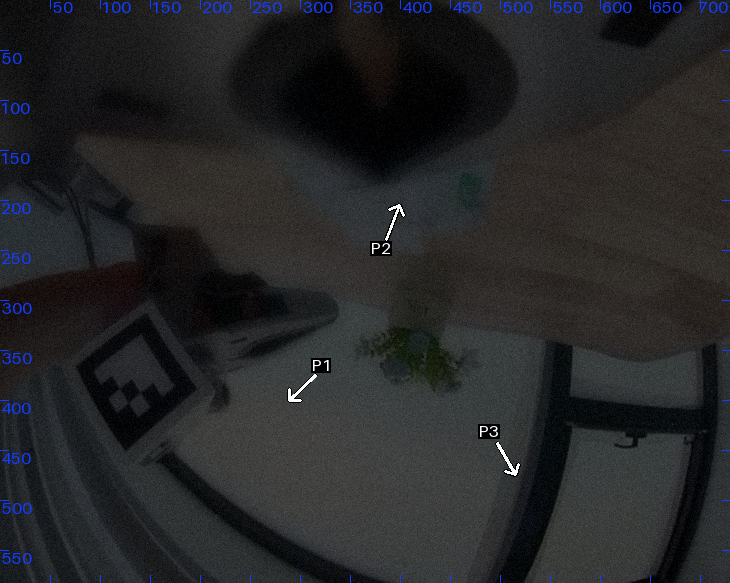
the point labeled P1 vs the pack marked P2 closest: pack marked P2
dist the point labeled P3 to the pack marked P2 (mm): 985
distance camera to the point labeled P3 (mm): 619
